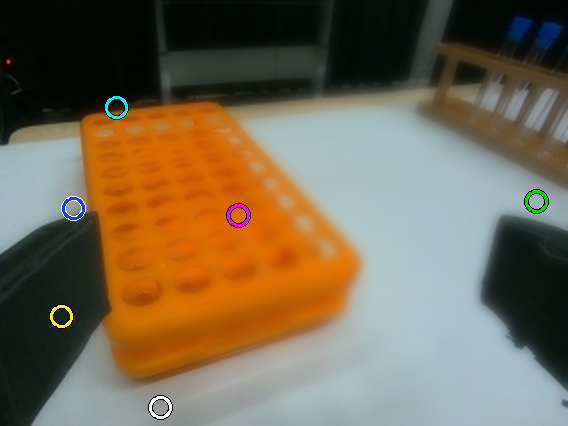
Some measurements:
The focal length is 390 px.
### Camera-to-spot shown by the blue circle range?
It's about 290 mm away.

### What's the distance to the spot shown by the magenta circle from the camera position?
That's 220 mm.

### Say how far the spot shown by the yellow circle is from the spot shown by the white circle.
Best guess: 129 mm.

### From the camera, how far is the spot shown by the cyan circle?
The camera is 1608 mm from the spot shown by the cyan circle.

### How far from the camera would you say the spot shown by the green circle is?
Somewhere near 357 mm.

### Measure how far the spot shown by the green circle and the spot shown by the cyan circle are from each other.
They're about 1629 mm apart.

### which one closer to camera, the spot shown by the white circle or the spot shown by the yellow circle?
The spot shown by the yellow circle is closer.

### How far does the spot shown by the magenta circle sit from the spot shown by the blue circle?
~155 mm

